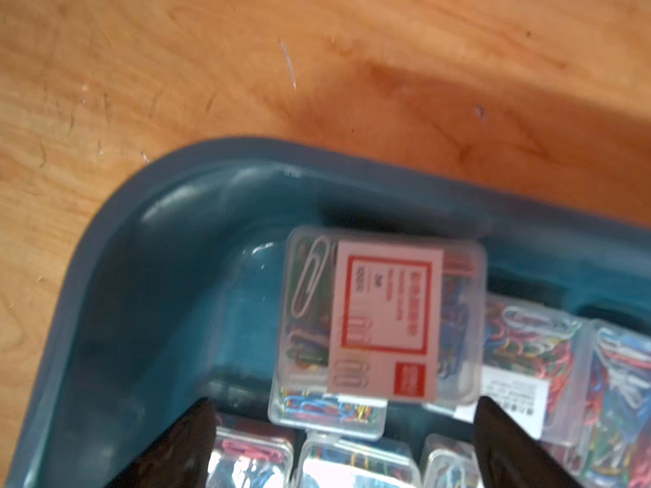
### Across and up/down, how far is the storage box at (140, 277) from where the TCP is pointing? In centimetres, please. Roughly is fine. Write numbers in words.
left: six centimetres; up: four centimetres

